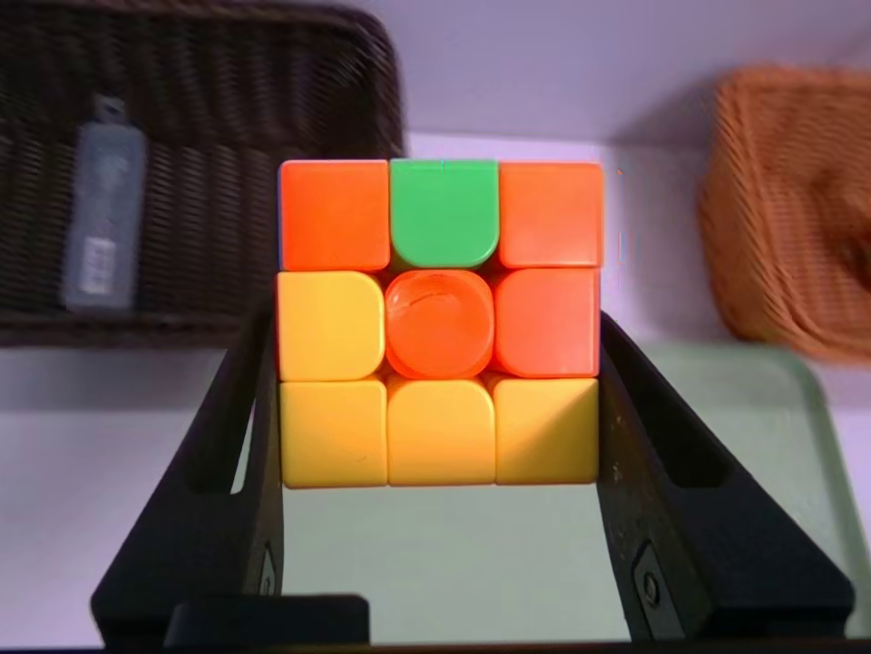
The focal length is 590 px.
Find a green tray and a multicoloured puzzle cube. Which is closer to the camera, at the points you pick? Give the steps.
Green tray: at (476, 566), depth: about 33.5 cm
Multicoloured puzzle cube: at (444, 251), depth: about 11.2 cm
Comparison: 11.2 < 33.5
Closer: multicoloured puzzle cube
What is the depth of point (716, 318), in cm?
40.7
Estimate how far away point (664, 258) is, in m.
0.422
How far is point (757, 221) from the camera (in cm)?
33.3
